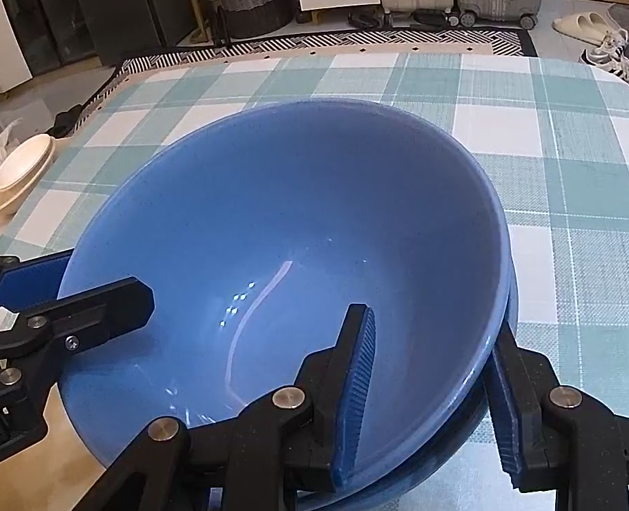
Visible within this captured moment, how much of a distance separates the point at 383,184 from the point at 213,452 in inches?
5.79

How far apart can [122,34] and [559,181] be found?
8.691 feet

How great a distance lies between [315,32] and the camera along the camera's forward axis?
1838 millimetres

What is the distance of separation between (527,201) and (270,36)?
199.3 cm

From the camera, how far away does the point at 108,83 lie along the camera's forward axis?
2.04 metres

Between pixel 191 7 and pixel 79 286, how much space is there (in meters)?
2.56

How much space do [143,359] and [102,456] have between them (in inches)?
2.84

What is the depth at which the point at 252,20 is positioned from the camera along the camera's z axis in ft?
6.33

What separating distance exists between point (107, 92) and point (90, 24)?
0.71 metres

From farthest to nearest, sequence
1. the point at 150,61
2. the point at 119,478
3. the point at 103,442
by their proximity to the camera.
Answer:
the point at 150,61 > the point at 103,442 > the point at 119,478

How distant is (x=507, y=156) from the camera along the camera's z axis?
1.076 feet

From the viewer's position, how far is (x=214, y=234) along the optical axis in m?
0.22

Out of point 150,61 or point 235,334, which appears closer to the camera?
point 235,334

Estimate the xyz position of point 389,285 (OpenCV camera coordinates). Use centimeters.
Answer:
(3.4, 1.4, 19.3)

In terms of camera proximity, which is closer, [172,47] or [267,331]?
[267,331]

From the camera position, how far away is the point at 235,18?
1.93 m

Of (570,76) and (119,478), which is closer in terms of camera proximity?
(119,478)

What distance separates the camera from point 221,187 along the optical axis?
8.57 inches

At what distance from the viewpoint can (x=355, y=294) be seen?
0.21 metres

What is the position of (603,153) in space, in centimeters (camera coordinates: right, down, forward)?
(25.3, -8.8, 30.3)

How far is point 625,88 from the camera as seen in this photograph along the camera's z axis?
355 mm

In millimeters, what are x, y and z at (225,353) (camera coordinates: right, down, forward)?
(-48, 51, 214)

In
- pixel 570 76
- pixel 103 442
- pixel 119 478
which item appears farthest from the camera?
pixel 570 76
